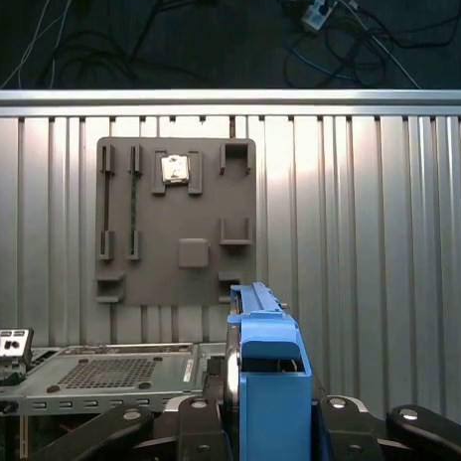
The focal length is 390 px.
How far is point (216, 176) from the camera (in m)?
0.515
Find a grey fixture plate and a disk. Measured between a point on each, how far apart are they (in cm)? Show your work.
Grey fixture plate: pixel (177, 223), depth ≈ 51.0 cm
Disk: pixel (232, 373), depth ≈ 12.3 cm
Difference in the image plane ≈ 9.0 cm
Depth difference = 51.0 - 12.3 = 38.7 cm
Total distance = sqrt(difference in the image plane^2 + depth difference^2) = sqrt(9.0^2 + 38.7^2) = 39.7 cm
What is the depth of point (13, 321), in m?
0.504
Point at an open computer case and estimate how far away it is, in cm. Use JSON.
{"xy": [67, 378], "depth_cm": 37.7}
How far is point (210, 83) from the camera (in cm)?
138.2
